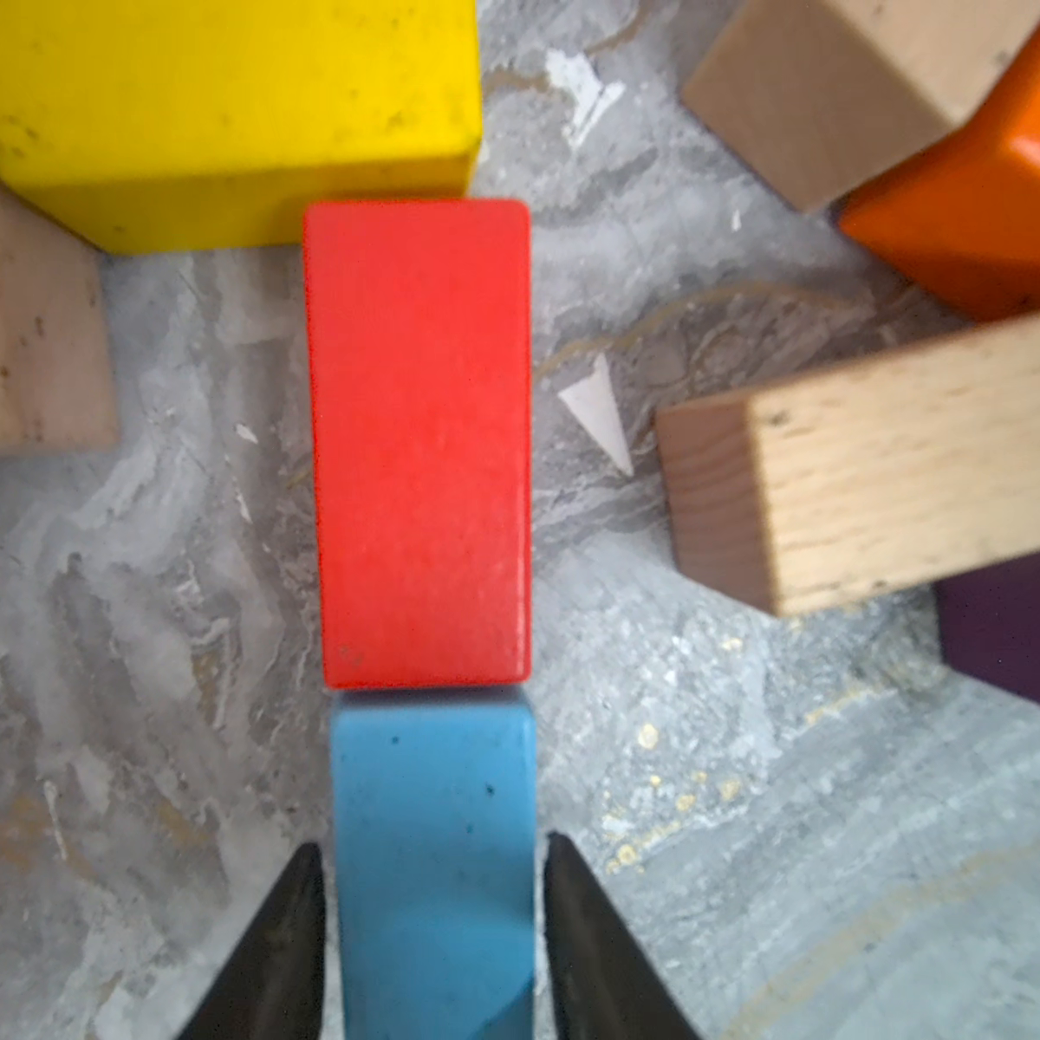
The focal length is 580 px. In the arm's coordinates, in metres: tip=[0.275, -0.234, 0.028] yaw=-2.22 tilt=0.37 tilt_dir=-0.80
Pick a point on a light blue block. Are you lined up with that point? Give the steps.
Light blue block: pixel (431, 775)
Going straight down, the gripper lands at: (434, 861)
Error right in the image ≈ -0.001 m
Error up in the image ≈ 0.022 m
Image right, in the arm's axes = (cos(yaw), sin(yaw)) = (cos(-2.22), sin(-2.22)) = (-0.605, -0.797)
Image up, in the arm's axes = (-sin(yaw), cos(yaw)) = (0.797, -0.605)
Move = error right × image right + error up × image up = -0.001 × (-0.605, -0.797) + 0.022 × (0.797, -0.605) = (0.018, -0.013) m
Goal = tip + move = (0.275, -0.234) + (0.018, -0.013) = (0.293, -0.247) m
Length of the move = √(0.018² + (-0.013)²) = 0.022 m
Lined up (within 0.02 m)? 0.022 ≥ 0.02, so no
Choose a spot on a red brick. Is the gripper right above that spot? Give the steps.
Red brick: pixel (417, 443)
Going straight down, the gripper lands at: (434, 861)
Error right in the image ≈ -0.003 m
Error up in the image ≈ 0.063 m
Image right, in the arm's axes = (cos(yaw), sin(yaw)) = (cos(-2.22), sin(-2.22)) = (-0.605, -0.797)
Image up, in the arm's axes = (-sin(yaw), cos(yaw)) = (0.797, -0.605)
Move = error right × image right + error up × image up = -0.003 × (-0.605, -0.797) + 0.063 × (0.797, -0.605) = (0.052, -0.036) m
Goal = tip + move = (0.275, -0.234) + (0.052, -0.036) = (0.327, -0.270) m
Length of the move = √(0.052² + (-0.036)²) = 0.063 m
Lined up (within 0.02 m)? 0.063 ≥ 0.02, so no
